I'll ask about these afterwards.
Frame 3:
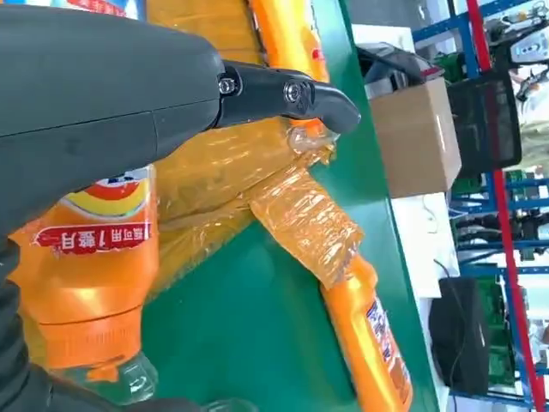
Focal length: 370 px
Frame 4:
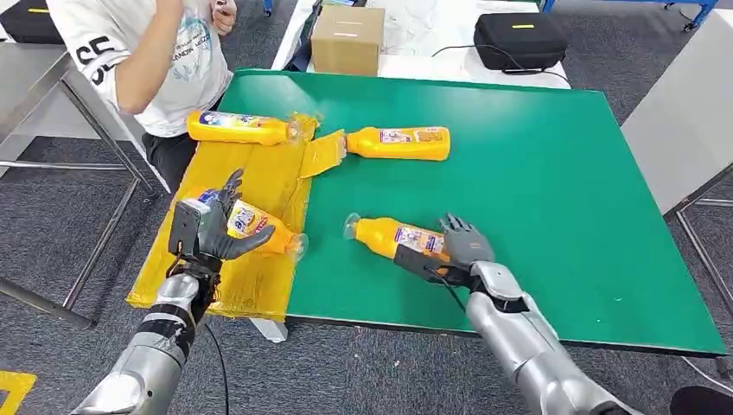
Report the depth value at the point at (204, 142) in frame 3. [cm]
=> 35.8
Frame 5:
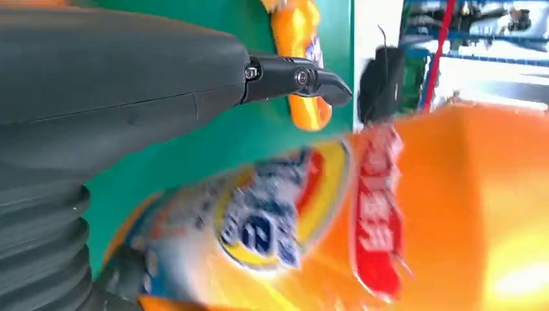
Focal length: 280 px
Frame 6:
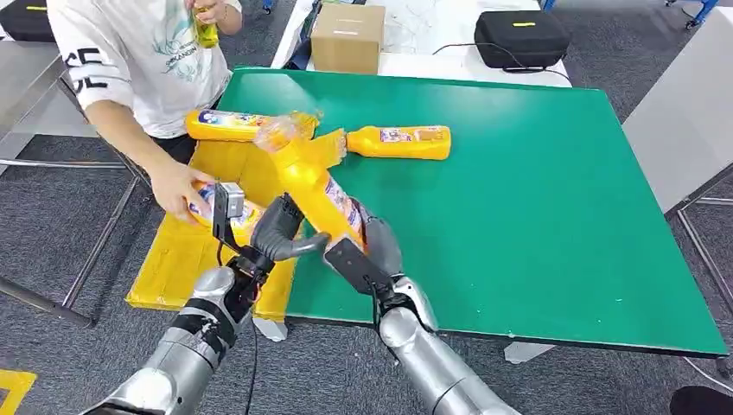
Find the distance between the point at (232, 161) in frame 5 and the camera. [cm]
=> 43.9
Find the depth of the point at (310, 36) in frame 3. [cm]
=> 41.8
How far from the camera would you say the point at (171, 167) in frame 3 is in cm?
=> 32.2
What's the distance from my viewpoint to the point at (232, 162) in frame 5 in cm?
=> 44.0
